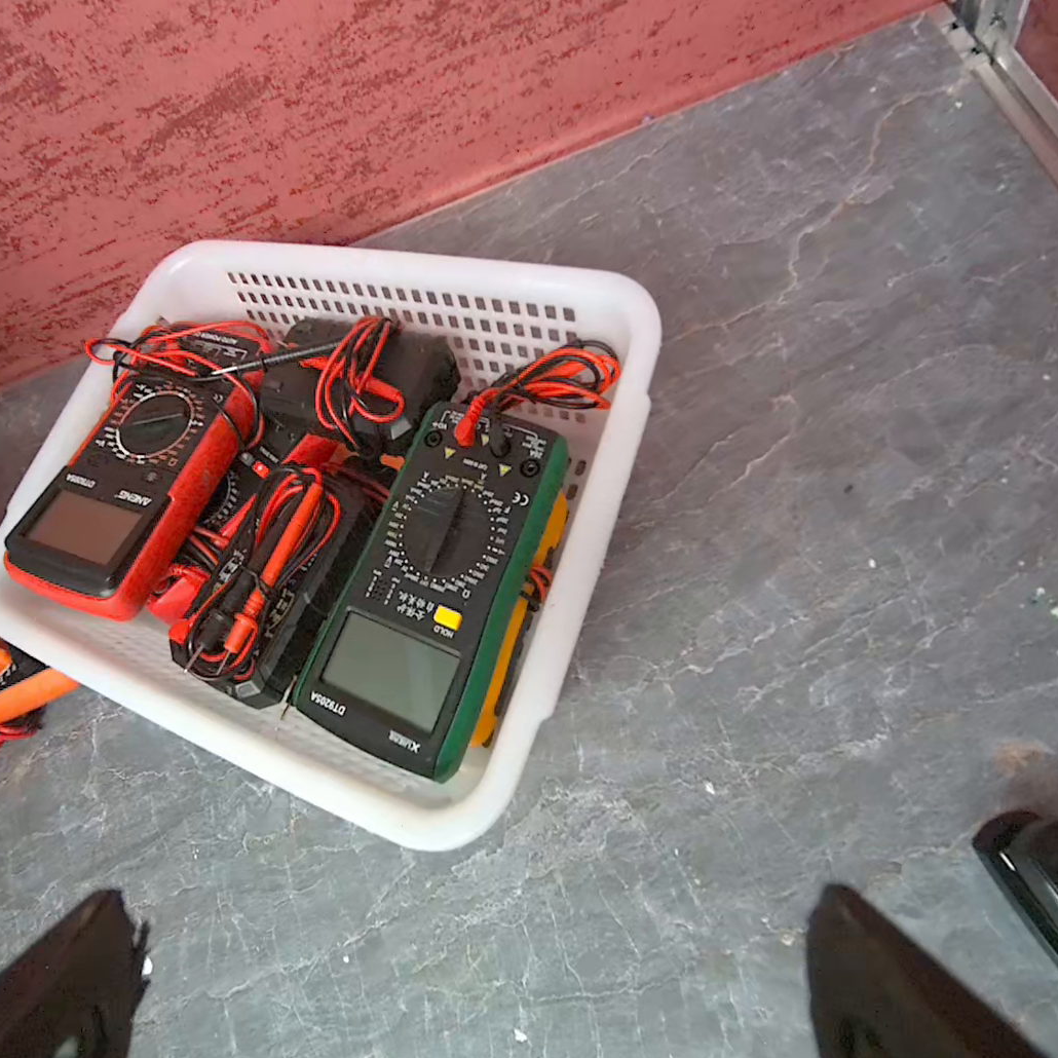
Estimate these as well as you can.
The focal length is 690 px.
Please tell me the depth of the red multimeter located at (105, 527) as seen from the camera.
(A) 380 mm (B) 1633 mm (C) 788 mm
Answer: (A)
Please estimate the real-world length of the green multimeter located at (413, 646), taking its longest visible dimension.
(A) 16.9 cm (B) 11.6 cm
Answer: (A)
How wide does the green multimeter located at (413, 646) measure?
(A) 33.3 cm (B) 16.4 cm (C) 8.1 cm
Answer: (C)
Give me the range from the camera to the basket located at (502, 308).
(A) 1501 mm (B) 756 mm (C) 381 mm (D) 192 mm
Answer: (C)
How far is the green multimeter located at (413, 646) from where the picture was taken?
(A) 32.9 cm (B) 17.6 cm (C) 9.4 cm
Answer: (A)
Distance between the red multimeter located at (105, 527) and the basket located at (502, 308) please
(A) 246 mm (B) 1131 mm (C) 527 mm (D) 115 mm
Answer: (A)
